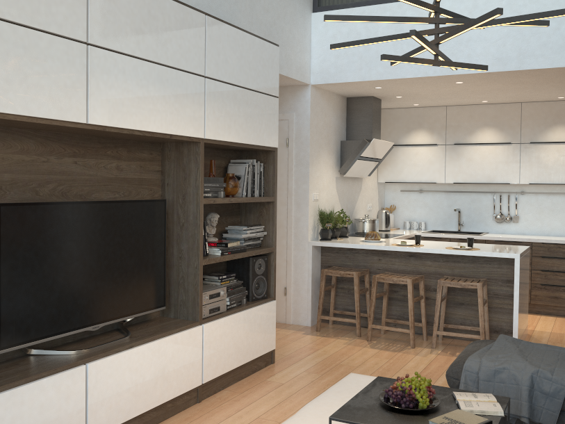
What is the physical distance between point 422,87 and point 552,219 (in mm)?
2539

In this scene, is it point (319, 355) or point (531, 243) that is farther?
point (531, 243)

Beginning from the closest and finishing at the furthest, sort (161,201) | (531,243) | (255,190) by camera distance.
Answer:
(161,201)
(255,190)
(531,243)

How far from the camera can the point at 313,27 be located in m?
6.04

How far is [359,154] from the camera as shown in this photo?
6.59m

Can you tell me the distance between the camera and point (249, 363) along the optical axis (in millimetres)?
4547

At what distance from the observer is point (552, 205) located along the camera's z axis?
7.30 meters

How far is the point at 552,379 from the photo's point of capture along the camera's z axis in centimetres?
332

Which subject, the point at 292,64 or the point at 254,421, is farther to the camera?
the point at 292,64

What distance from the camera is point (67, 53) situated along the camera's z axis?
288cm

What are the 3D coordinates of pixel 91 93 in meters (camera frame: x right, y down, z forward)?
(-0.94, -0.58, 3.03)

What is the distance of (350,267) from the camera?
20.3 ft

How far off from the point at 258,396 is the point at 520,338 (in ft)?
8.52

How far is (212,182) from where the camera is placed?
4114 mm

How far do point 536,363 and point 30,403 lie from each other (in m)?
2.63

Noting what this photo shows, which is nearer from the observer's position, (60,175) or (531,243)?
(60,175)

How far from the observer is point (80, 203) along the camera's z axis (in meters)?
3.25

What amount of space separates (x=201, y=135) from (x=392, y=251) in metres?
2.77

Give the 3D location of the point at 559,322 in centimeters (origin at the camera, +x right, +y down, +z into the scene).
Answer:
(292, 116, 651)

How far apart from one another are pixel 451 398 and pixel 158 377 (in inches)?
64.2

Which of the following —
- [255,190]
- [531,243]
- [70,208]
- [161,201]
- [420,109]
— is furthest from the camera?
[420,109]

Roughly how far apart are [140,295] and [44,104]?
1.37 meters

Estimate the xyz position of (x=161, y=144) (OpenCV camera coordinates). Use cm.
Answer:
(-79, -44, 404)
